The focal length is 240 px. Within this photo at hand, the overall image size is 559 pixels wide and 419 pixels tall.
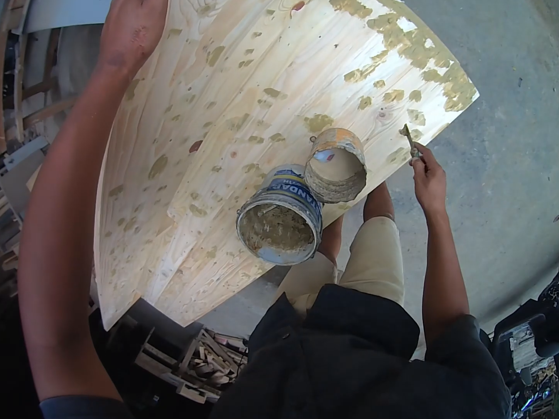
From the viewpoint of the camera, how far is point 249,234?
0.56 metres

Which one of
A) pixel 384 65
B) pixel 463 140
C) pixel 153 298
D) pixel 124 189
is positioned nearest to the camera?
pixel 124 189

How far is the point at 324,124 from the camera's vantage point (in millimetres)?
526

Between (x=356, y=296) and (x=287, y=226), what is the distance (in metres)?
0.28

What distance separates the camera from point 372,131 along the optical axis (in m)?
0.51

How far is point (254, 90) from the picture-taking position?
1.707 ft

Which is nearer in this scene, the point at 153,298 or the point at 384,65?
the point at 384,65

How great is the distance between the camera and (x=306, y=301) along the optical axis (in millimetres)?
479

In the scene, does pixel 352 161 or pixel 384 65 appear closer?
pixel 384 65

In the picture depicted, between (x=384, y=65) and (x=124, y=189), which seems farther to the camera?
(x=384, y=65)

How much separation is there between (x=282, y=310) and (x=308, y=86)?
49.1cm

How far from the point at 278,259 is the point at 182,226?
1.537ft

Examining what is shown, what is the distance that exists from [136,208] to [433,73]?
0.72 m

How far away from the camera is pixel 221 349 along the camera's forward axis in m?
2.50

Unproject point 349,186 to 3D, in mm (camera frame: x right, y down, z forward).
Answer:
(156, -52, 524)

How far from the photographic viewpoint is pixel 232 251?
0.84 meters

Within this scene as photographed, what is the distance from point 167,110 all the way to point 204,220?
1.763 feet

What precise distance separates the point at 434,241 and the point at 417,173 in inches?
5.01

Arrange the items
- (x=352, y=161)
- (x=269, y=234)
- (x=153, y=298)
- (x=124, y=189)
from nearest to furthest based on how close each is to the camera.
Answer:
(x=124, y=189) → (x=352, y=161) → (x=269, y=234) → (x=153, y=298)

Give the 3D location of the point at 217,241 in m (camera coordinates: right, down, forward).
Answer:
(-0.222, 0.117, 0.843)

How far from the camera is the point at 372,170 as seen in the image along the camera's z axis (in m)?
0.57

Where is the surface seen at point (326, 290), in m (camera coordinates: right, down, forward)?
(0.096, 0.169, 0.472)

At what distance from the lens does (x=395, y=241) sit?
55.7 centimetres
